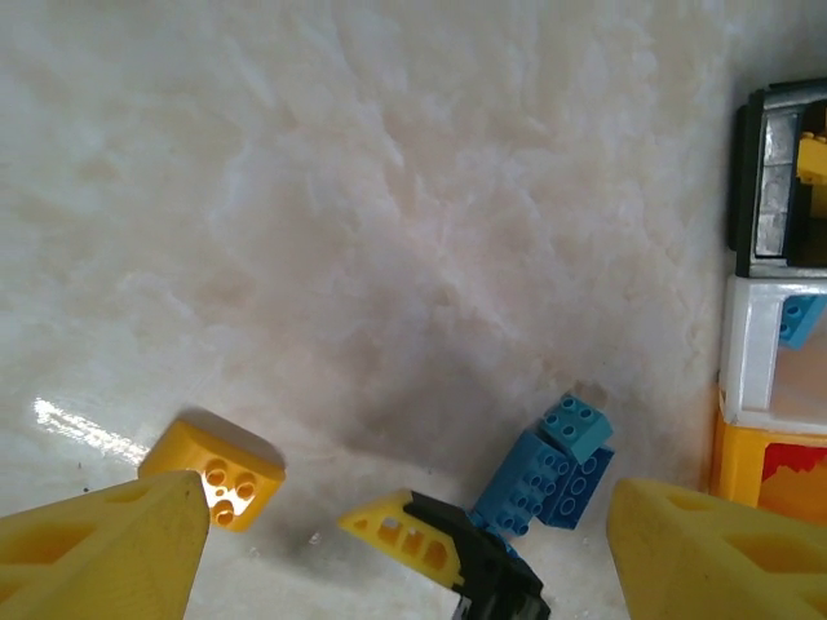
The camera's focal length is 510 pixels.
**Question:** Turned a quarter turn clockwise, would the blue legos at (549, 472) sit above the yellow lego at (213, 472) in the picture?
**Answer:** no

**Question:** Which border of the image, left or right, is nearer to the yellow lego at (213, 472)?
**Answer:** left

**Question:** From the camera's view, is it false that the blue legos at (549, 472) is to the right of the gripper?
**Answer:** no

